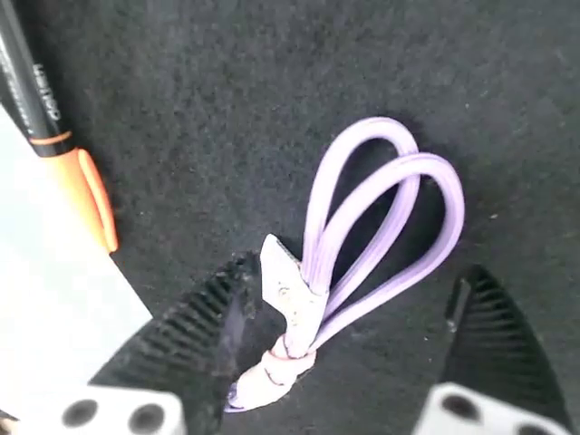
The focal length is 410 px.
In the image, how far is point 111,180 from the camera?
0.14 m

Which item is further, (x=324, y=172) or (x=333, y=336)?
(x=333, y=336)

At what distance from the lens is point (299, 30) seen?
0.11 metres

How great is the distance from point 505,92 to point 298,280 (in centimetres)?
8.4

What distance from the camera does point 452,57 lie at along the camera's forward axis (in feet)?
0.35

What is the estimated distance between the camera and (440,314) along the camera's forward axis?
15.2 cm

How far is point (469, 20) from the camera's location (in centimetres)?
10.4

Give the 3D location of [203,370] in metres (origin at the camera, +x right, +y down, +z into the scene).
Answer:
(-0.018, 0.035, 0.089)

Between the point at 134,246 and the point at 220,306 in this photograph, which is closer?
the point at 220,306

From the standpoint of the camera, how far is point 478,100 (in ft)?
0.37

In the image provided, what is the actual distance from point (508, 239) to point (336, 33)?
0.09m

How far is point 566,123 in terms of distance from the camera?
0.371 ft

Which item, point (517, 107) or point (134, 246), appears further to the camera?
point (134, 246)

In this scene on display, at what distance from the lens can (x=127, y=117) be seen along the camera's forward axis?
0.13 metres

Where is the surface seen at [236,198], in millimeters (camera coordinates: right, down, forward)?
(-17, -4, 138)

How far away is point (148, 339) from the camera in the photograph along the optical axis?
0.302ft

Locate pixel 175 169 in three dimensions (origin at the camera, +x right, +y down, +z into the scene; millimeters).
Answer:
(-37, -14, 136)

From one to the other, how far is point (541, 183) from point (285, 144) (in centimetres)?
7.8

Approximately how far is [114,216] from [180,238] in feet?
0.09

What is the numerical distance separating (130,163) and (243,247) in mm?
49

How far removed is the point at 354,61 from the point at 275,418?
0.17 metres
